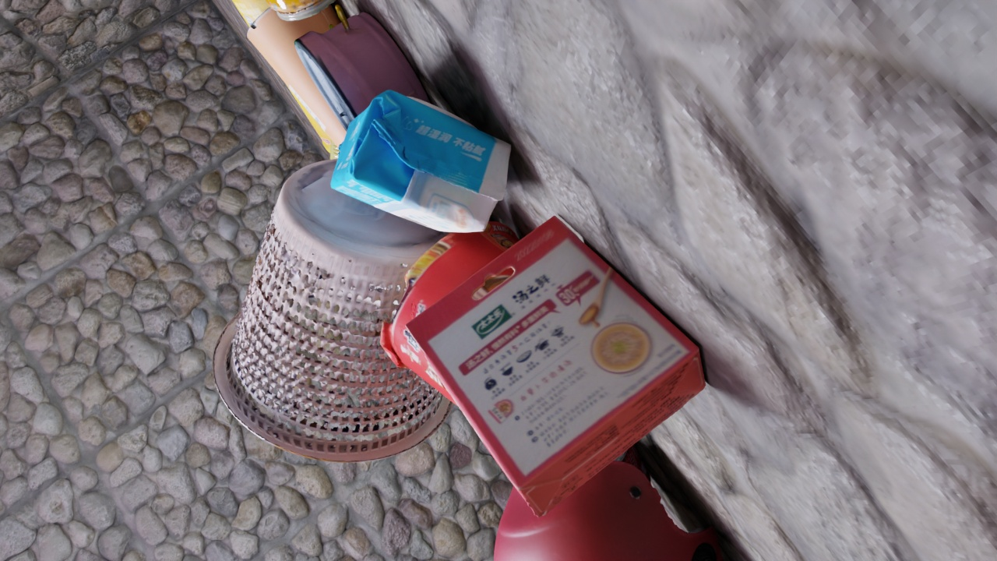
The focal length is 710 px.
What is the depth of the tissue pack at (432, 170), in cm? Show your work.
Edge pixels: (347, 130), (502, 198)
Actual size ≈ 10.9 cm
Apparent size = √((502 − 347)² + (198 − 130)²) = 169 px
Distance from the camera = focal length × actual size / apparent size = 710 × 10.9 / 169 = 45.8 cm
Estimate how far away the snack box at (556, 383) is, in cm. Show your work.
Edge pixels: (490, 262), (629, 448)
Actual size ≈ 12.9 cm
Apparent size = √((629 − 490)² + (448 − 262)²) = 232 px
Distance from the camera = focal length × actual size / apparent size = 710 × 12.9 / 232 = 39.5 cm
